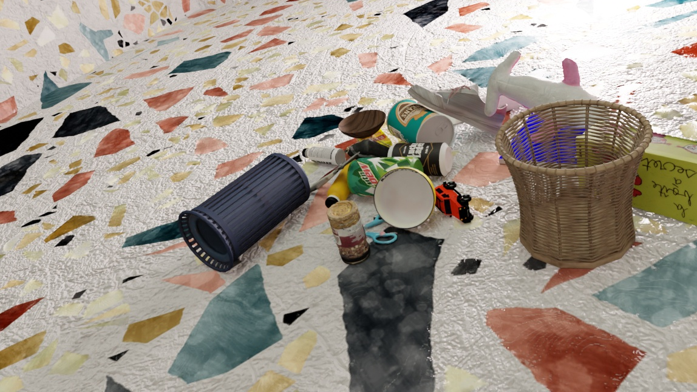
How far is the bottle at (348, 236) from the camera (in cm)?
99.9
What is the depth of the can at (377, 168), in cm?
115.8
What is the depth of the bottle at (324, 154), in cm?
135.6
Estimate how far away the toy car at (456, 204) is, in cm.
105.6
